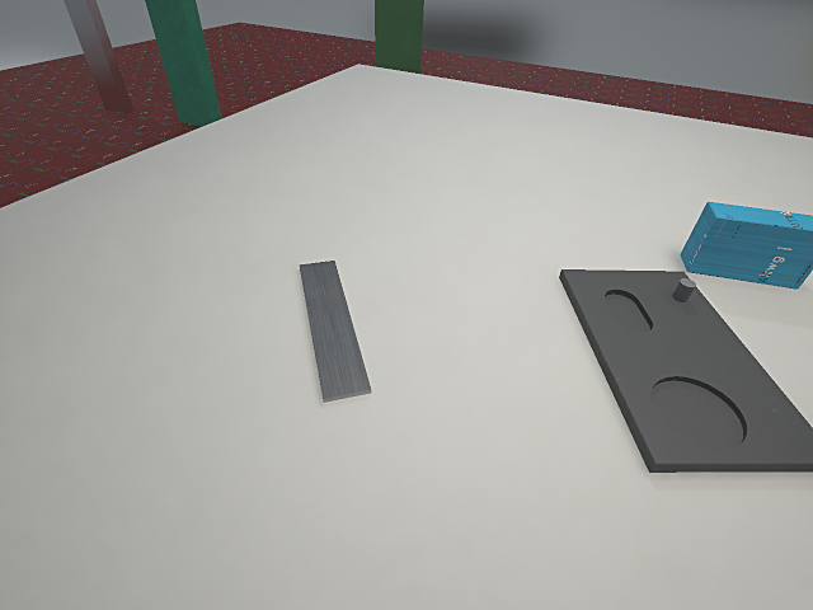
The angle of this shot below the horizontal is 41 deg.
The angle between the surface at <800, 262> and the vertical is 0 deg.
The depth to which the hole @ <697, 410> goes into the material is 0.4 centimeters.
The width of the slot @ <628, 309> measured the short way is 2.5 centimeters.
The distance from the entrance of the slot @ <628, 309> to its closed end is 0.5 centimeters.
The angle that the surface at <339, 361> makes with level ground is 0 deg.
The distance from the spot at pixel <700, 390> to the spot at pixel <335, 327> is 23.3 centimeters.
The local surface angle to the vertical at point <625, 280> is 90 deg.
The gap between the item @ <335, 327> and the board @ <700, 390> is 14.8 centimeters.
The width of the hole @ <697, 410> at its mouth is 5.0 centimeters.
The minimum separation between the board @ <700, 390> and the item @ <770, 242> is 1.4 centimeters.
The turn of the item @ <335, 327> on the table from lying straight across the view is 74 deg.
